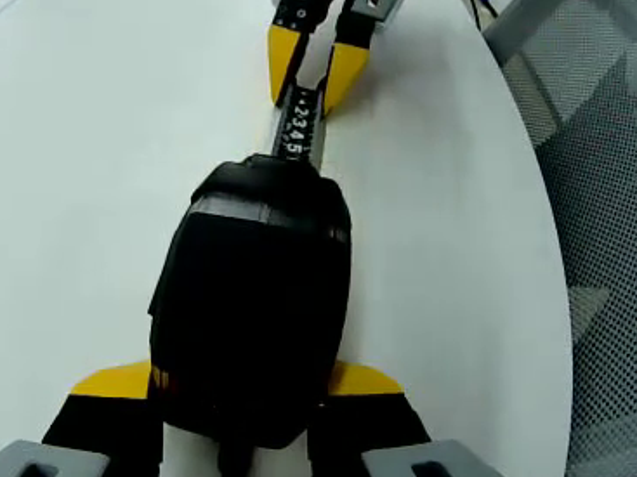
camera to the spot at (x=405, y=132) distance pls
Give it in cm. Just the number.
Answer: 22.8
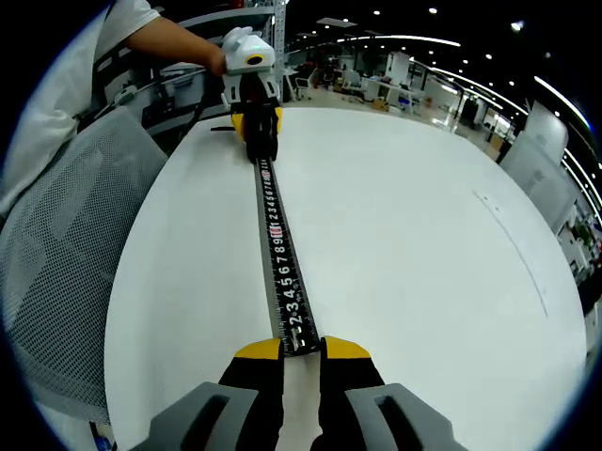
camera to the spot at (x=407, y=185) distance pls
Give it in cm. Just the number.
Answer: 24.8
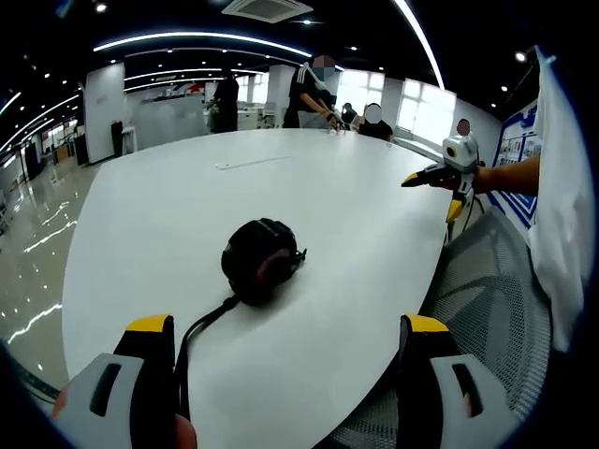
camera to the spot at (x=429, y=108) distance pls
Give it in cm. Just the number.
Answer: 377.4
